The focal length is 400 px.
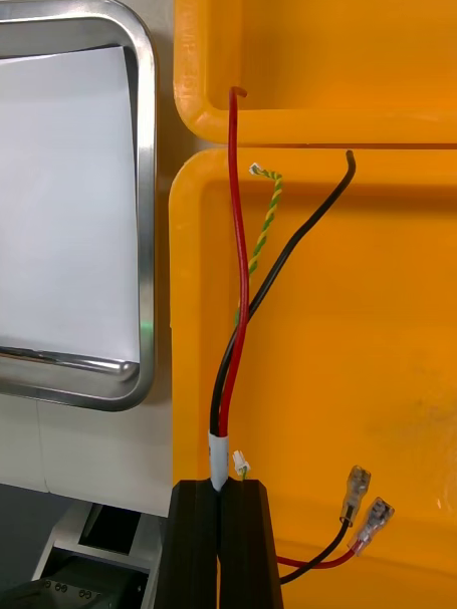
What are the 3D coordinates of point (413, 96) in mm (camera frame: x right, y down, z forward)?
(105, -118, 224)

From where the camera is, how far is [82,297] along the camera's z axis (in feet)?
0.969

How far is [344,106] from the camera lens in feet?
0.761

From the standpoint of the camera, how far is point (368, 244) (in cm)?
24.9

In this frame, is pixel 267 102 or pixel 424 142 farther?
pixel 267 102

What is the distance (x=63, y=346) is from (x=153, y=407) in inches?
3.37

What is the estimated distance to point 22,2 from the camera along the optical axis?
0.222 metres

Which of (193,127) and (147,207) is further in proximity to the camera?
(147,207)

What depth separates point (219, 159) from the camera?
18.9cm

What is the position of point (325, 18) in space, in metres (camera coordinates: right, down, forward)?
(0.056, -0.163, 0.223)

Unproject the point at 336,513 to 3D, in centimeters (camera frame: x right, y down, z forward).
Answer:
(8.2, 15.8, 30.0)

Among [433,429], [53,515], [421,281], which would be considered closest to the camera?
[421,281]

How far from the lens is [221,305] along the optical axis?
0.837 feet

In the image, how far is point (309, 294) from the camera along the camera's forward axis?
26.4 cm

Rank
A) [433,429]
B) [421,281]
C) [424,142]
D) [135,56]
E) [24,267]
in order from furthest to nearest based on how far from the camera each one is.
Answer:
[24,267] > [433,429] > [421,281] > [135,56] > [424,142]

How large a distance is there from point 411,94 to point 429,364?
6.50 inches

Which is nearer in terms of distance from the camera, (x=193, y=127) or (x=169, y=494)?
(x=193, y=127)

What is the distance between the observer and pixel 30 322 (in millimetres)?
310

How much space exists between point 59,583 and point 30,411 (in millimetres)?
353

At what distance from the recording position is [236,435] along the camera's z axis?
0.300 metres

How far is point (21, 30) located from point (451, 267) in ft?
0.984

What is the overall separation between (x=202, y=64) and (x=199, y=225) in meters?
0.074

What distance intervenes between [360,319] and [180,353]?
0.399ft
